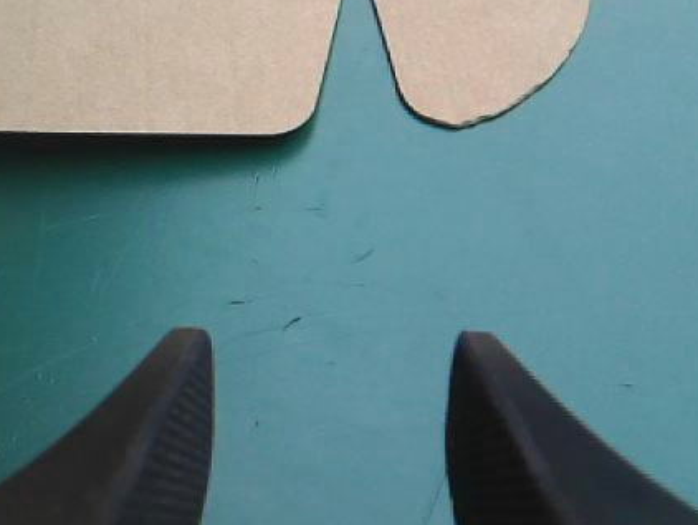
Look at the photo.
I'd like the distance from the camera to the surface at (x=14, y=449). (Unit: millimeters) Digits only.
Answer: 228
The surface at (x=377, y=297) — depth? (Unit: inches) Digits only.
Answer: 10.2
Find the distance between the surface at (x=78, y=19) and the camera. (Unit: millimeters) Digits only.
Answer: 277
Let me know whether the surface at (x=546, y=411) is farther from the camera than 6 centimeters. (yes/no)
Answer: Yes
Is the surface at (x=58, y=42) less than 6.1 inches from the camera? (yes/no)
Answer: No
